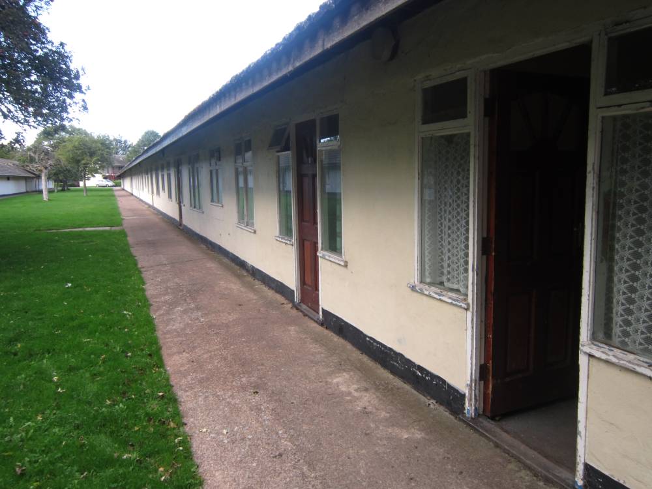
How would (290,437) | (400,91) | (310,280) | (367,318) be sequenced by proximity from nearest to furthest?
(290,437) → (400,91) → (367,318) → (310,280)

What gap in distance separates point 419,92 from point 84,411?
11.8ft

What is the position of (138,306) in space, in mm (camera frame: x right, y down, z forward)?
(-2637, 876, 6961)

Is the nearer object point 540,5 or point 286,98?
point 540,5

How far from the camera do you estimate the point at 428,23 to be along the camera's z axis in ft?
12.4

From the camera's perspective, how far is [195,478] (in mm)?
3018

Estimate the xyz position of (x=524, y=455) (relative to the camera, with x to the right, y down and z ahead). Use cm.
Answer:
(128, 136, 320)

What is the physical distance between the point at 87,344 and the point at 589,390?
4766 millimetres

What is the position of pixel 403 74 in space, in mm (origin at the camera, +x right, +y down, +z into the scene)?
(653, -1424, 4148)

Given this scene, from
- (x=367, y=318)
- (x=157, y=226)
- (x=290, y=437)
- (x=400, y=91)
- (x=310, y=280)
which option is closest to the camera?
(x=290, y=437)

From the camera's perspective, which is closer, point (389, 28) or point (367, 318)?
point (389, 28)

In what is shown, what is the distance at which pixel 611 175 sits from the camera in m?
2.63

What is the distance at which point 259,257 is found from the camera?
8.63 meters

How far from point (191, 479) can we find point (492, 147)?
290cm

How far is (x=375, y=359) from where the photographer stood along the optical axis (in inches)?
194

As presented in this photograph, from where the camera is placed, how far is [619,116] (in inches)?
101

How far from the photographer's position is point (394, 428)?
11.9ft

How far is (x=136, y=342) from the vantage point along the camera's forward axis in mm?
5438

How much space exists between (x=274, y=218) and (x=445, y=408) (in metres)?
4.46

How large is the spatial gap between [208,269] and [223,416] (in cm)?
638

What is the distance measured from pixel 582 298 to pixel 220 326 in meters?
4.41

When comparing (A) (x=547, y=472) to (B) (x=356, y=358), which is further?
(B) (x=356, y=358)

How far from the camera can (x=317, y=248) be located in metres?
6.30
